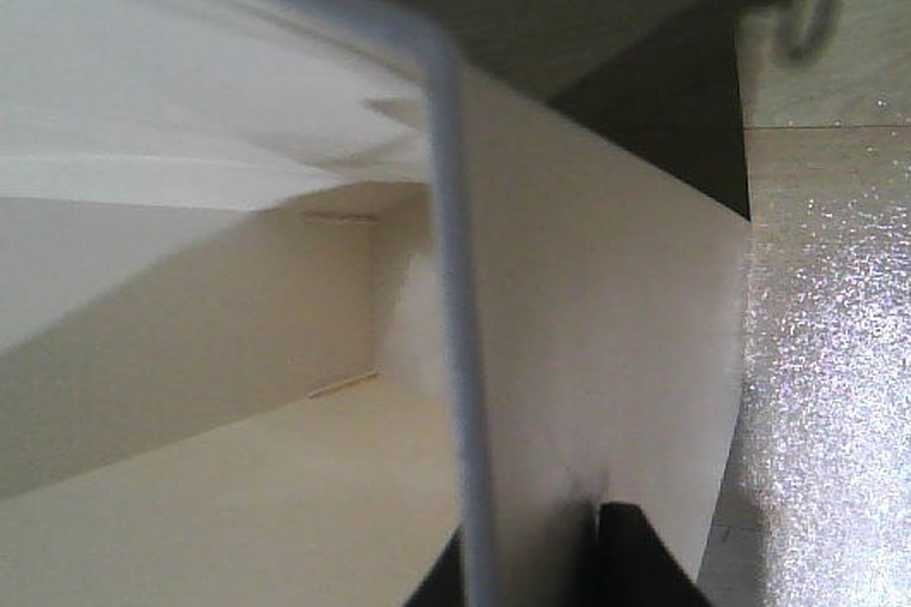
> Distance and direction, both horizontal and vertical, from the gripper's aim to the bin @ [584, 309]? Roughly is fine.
right: 0.00 metres, up: 0.04 metres
